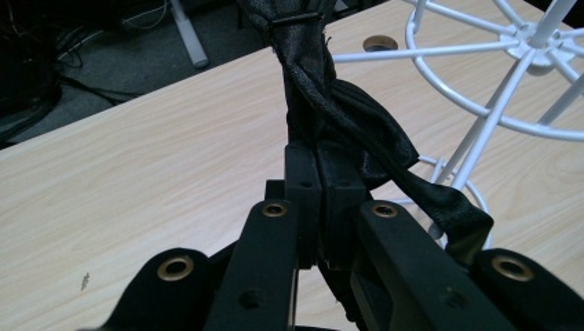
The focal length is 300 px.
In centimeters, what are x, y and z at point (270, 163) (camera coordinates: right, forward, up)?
(-2.2, 33.3, 0.2)

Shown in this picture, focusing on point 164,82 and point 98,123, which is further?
point 164,82

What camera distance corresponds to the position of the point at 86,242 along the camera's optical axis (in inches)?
11.76

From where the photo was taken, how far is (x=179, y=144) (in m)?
0.355

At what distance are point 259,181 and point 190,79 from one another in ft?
0.639

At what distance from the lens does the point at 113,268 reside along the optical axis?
283mm

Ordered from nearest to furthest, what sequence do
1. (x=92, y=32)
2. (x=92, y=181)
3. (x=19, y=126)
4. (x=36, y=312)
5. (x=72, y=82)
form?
(x=36, y=312) → (x=92, y=181) → (x=19, y=126) → (x=72, y=82) → (x=92, y=32)

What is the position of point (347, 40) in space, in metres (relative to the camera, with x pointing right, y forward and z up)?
(0.084, 0.438, 0.183)

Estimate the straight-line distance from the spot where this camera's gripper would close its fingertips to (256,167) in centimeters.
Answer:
22.4

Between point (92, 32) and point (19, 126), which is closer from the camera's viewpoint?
point (19, 126)

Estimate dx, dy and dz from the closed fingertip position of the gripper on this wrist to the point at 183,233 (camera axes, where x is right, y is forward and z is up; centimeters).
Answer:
(-11.7, 18.4, -6.2)

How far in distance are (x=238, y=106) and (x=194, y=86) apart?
7.6 cm

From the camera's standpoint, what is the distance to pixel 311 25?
0.093 m

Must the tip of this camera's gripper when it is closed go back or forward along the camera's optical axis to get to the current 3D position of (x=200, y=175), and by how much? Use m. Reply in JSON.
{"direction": "forward", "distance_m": 0.218}

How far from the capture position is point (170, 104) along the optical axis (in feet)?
1.280

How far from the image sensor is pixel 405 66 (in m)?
0.399

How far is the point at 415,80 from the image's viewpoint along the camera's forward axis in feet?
1.262

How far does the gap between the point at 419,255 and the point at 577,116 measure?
0.422 metres

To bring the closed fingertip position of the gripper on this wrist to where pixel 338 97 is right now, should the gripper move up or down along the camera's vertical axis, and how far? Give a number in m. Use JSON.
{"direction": "up", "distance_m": 0.030}

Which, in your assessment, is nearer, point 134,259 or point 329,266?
point 329,266

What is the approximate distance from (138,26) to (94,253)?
1534mm

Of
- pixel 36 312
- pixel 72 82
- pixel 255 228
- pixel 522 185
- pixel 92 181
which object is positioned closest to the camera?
pixel 255 228

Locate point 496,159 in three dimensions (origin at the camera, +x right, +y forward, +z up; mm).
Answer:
(221, 318, 6)

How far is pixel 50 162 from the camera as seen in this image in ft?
1.160

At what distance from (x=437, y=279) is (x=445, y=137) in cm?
32.3

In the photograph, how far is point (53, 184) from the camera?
337mm

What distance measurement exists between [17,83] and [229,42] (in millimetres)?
888
